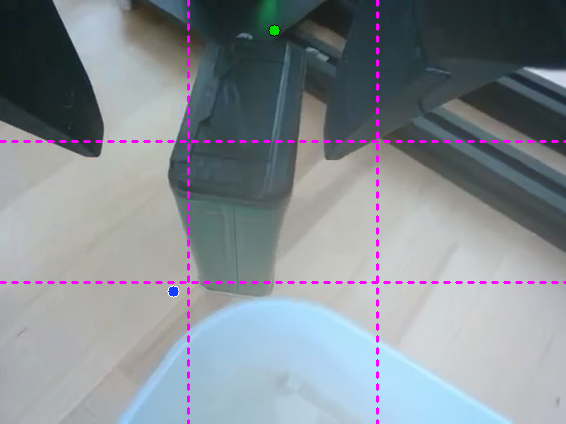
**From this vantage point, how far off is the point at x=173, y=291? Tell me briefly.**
The camera is 15.9 centimeters from the point at x=173, y=291.

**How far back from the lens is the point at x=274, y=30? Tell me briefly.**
Approximately 20.9 centimeters.

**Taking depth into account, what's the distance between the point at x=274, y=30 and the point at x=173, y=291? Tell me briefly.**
Estimated: 14.9 centimeters.

